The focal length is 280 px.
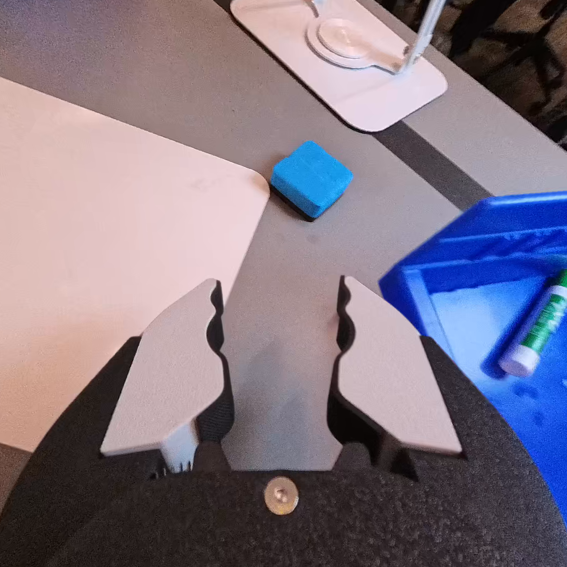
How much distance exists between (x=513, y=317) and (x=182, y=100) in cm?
34.2

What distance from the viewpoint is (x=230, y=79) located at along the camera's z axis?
0.284 meters

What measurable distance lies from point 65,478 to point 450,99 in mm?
446

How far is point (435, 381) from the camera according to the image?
7.4cm

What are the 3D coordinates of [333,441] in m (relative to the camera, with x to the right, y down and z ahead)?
(0.031, 0.100, 0.172)

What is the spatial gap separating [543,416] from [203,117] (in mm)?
363

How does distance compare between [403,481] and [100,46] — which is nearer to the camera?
[403,481]

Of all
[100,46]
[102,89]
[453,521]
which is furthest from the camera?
[100,46]

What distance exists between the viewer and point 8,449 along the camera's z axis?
140 mm

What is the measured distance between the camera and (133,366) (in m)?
0.078

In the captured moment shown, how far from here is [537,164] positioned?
12.69 inches

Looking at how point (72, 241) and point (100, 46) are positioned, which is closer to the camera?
point (72, 241)

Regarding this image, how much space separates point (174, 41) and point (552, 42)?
3148 millimetres

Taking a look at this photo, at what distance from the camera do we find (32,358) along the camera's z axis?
6.23 inches

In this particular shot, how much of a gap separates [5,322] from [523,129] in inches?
20.53

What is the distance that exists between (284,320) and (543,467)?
0.674ft

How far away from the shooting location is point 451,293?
231 mm

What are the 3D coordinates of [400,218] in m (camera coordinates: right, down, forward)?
(0.104, -0.056, 0.255)

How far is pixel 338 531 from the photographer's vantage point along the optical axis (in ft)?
0.141

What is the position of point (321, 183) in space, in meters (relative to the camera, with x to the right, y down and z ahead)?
(0.030, -0.077, 0.226)

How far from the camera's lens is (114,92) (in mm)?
250

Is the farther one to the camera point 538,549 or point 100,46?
point 100,46

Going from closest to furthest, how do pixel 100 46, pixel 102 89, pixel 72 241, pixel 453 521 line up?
1. pixel 453 521
2. pixel 72 241
3. pixel 102 89
4. pixel 100 46
